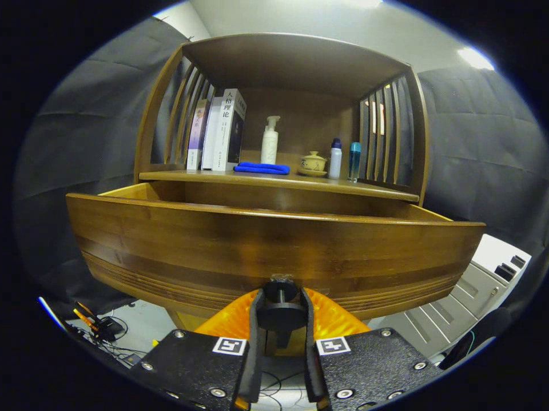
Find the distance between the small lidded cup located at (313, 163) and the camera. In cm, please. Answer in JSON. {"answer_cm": 50.5}
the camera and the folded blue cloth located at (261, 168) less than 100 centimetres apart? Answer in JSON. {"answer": true}
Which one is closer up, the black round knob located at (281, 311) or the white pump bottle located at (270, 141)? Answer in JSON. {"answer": "black round knob"}
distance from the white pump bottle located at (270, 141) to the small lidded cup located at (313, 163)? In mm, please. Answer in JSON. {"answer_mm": 140}
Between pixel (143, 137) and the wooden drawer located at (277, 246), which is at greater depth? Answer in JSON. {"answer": "pixel (143, 137)"}
